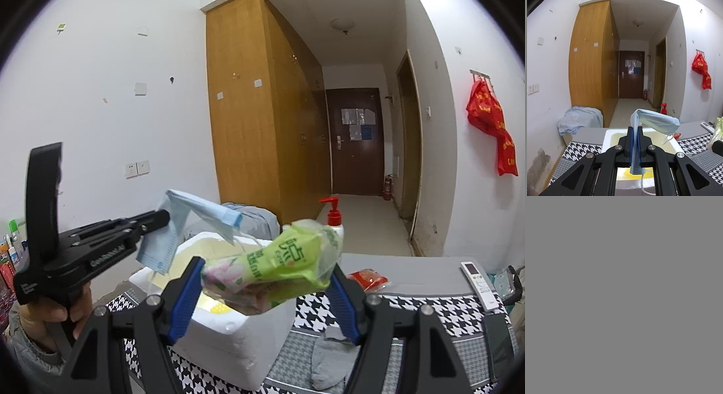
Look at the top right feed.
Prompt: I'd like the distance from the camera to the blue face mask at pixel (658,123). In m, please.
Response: 0.14 meters

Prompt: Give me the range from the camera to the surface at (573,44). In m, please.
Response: 1.18 meters

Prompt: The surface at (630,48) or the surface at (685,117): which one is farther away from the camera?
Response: the surface at (630,48)

